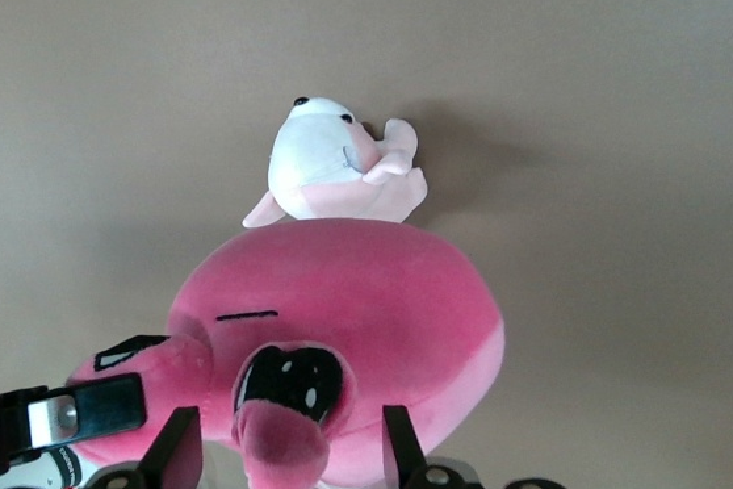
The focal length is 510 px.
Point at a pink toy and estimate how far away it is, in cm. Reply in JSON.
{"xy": [310, 325], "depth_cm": 19.8}
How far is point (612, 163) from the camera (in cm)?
46.0
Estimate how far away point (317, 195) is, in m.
0.428
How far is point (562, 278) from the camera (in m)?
0.515
